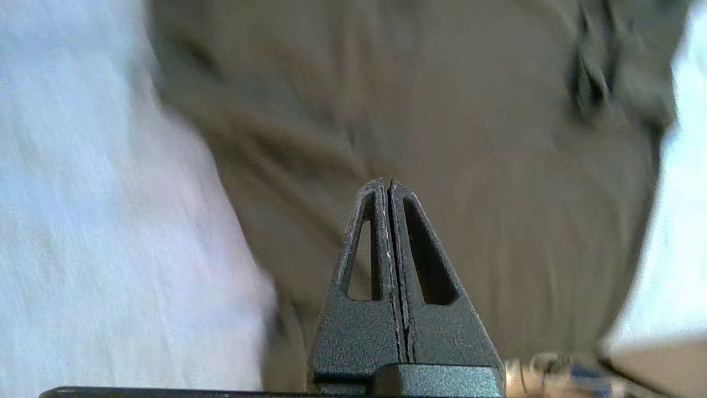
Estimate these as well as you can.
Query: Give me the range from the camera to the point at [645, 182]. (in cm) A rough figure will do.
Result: 41
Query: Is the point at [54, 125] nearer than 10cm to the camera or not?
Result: No
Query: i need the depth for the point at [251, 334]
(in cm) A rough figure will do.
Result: 25
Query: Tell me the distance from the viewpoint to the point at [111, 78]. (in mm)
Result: 181
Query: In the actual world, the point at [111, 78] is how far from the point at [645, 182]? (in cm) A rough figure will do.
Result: 51
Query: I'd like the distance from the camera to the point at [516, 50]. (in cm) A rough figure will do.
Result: 31
